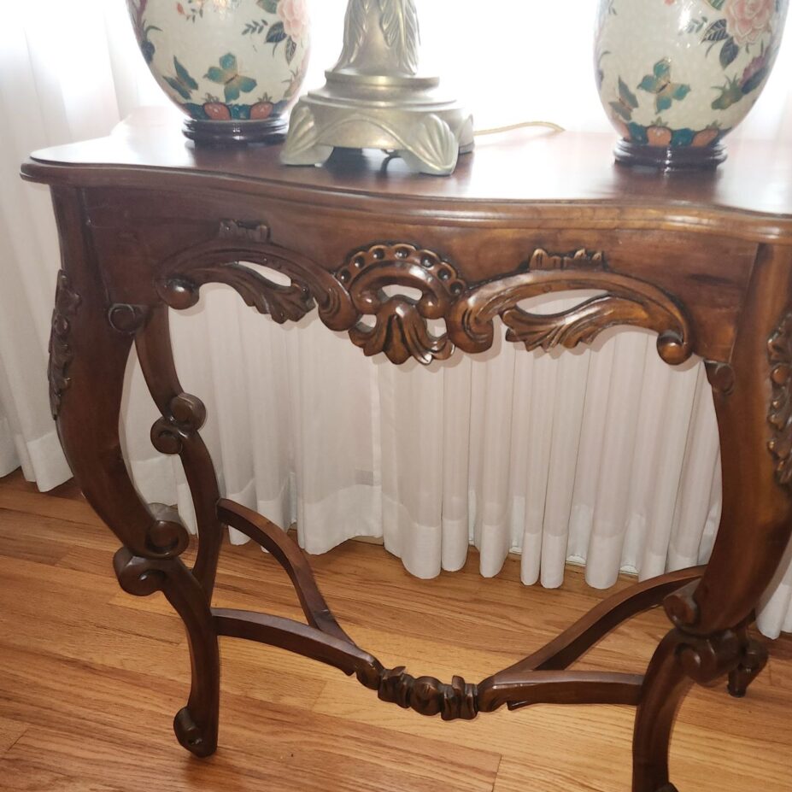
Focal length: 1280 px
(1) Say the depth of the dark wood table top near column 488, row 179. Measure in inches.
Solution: 53.1 in.
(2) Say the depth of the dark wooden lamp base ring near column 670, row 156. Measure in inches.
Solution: 55.1 in.
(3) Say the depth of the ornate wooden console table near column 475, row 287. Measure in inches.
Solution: 52.3 in.
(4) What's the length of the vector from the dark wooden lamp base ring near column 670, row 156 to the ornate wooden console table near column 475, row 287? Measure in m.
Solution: 0.272 m.
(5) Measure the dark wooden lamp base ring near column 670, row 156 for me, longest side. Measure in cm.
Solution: 12.2 cm.
